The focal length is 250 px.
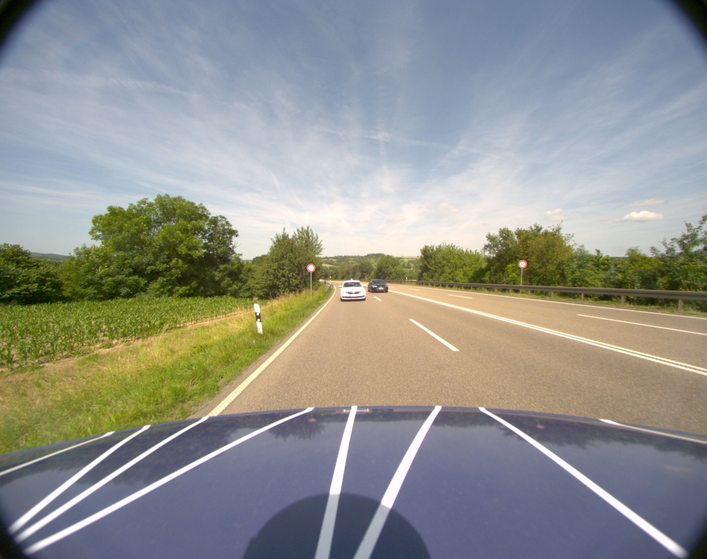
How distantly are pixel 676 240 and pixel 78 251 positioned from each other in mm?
40140

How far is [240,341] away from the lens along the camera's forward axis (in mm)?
6826

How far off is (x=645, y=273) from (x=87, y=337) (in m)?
26.4

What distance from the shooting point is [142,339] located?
10432 mm

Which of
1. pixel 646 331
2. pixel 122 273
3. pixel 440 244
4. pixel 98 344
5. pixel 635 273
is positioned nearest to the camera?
pixel 646 331

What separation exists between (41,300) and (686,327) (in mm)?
34415

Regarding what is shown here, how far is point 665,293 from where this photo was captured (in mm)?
11710

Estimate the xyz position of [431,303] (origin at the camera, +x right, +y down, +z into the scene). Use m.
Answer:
(4.77, 1.31, 15.49)

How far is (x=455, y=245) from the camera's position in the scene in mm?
43381

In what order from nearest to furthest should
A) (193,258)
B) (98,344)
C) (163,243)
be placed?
1. (98,344)
2. (163,243)
3. (193,258)

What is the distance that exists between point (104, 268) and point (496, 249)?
3731cm

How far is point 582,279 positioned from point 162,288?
1370 inches

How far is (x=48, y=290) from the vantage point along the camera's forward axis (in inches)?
703

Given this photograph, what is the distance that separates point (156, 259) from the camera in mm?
24738

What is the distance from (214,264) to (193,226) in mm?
6947

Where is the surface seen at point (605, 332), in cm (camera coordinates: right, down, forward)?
(706, 142, 701)

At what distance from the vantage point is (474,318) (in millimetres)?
9780

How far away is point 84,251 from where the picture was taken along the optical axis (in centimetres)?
2142

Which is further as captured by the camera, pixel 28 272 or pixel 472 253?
pixel 472 253

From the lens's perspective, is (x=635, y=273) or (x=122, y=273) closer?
(x=635, y=273)

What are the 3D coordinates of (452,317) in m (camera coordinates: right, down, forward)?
(4.03, 1.45, 10.24)

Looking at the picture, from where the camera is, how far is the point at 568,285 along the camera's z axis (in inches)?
690
